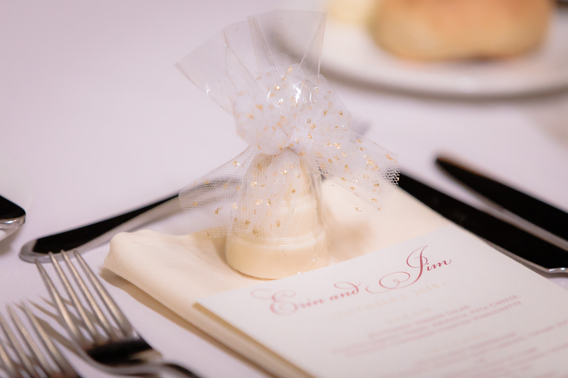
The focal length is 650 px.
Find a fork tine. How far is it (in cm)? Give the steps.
Position in the image: (75, 300)
Edge pixels: (50, 252), (99, 342)
Apparent size = √((99 − 50)² + (342 − 252)²) = 102 px
Real size ≈ 3.9 cm
Depth = focal length × real size / apparent size = 650 × 3.9 / 102 = 24.9 cm
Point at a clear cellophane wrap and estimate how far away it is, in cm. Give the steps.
Position in the image: (278, 127)
Edge pixels: (258, 15), (285, 233)
Apparent size = √((285 − 258)² + (233 − 15)²) = 220 px
Real size ≈ 9.5 cm
Depth = focal length × real size / apparent size = 650 × 9.5 / 220 = 28.1 cm
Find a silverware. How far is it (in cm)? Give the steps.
Position in the image: (125, 222)
Edge pixels: (22, 259), (369, 126)
Apparent size = √((369 − 22)² + (259 − 126)²) = 372 px
Real size ≈ 17.9 cm
Depth = focal length × real size / apparent size = 650 × 17.9 / 372 = 31.3 cm
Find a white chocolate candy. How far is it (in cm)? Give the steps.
Position in the image: (288, 245)
Edge pixels: (242, 272), (321, 211)
Apparent size = √((321 − 242)² + (272 − 211)²) = 100 px
Real size ≈ 4.3 cm
Depth = focal length × real size / apparent size = 650 × 4.3 / 100 = 27.9 cm
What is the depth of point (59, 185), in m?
0.366
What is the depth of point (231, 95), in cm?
27.2
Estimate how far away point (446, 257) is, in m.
0.283
